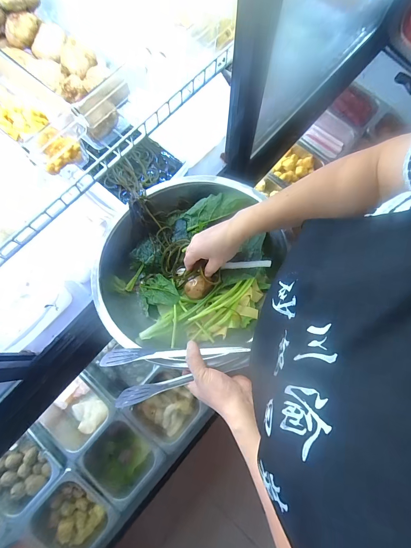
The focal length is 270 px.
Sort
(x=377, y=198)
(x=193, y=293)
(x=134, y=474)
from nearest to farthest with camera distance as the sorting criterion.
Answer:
1. (x=377, y=198)
2. (x=193, y=293)
3. (x=134, y=474)

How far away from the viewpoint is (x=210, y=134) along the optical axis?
834mm

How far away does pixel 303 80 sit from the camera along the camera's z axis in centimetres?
75.2

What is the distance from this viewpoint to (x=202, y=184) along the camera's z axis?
0.555 meters

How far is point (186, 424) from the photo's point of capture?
0.745 m

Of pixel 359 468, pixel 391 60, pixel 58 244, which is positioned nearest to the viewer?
pixel 359 468

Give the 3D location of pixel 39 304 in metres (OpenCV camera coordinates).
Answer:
(-0.350, 0.065, 0.575)

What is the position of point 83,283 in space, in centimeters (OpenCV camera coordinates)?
(-27.0, 2.1, 60.2)

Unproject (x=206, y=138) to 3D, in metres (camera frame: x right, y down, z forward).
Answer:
(0.003, -0.422, 0.850)

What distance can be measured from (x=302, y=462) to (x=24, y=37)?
0.662 metres

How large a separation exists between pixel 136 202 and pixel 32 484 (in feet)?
2.502

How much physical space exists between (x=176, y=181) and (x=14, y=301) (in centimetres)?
43.0

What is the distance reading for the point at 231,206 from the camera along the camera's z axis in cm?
52.3

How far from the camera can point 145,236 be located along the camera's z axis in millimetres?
587

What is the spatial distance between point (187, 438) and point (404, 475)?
27.72 inches

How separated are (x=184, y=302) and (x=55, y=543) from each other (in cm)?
70.3

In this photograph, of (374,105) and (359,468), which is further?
(374,105)

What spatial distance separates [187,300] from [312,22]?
0.882 m

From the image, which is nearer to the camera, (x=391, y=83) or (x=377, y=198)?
(x=377, y=198)

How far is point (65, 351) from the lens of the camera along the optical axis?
0.577 metres

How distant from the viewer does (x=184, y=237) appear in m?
0.560

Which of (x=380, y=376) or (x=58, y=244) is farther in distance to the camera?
(x=58, y=244)

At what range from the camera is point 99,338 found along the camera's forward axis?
2.012 feet
